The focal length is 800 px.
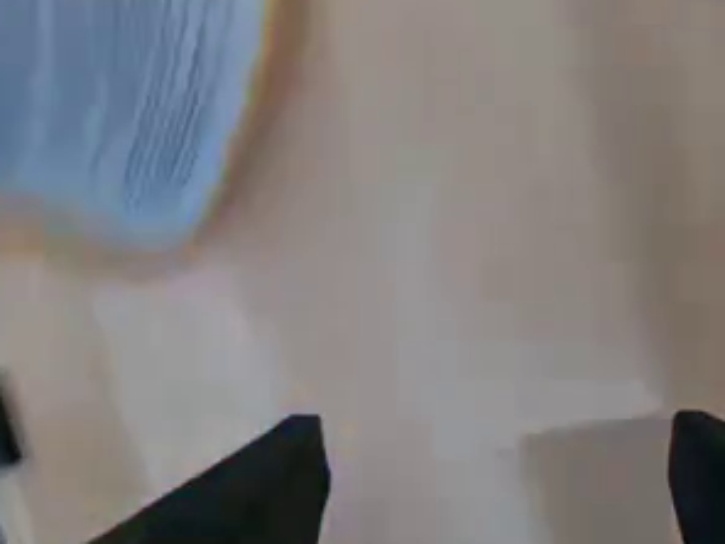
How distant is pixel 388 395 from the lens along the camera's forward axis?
17.8 cm

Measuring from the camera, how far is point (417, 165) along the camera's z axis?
16.7cm

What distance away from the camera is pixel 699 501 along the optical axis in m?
0.09

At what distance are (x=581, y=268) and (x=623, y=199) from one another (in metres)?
0.02

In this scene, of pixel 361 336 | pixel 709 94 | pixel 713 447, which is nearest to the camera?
pixel 713 447

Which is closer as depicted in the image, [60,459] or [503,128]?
[503,128]

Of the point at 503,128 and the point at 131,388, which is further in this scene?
the point at 131,388

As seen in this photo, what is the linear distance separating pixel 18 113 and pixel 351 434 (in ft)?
0.36

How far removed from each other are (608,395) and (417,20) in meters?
0.09

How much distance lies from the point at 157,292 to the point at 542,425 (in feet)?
0.31

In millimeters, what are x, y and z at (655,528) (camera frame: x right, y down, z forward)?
(62, 54, 161)

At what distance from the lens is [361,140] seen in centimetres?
17.1

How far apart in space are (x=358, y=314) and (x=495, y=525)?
0.184 feet

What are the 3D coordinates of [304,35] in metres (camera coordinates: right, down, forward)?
(-0.012, -0.049, 0.171)

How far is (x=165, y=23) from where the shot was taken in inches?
7.17

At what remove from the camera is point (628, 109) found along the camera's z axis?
0.15m

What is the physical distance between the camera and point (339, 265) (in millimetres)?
177

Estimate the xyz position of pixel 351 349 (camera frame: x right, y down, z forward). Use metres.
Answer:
(-0.002, 0.017, 0.179)

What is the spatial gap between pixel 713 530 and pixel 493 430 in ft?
0.27

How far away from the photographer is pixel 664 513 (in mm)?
160

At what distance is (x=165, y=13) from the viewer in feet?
0.60

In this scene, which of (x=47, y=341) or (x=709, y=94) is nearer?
(x=709, y=94)

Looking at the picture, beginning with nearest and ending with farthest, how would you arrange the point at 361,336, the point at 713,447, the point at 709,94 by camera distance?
the point at 713,447 → the point at 709,94 → the point at 361,336
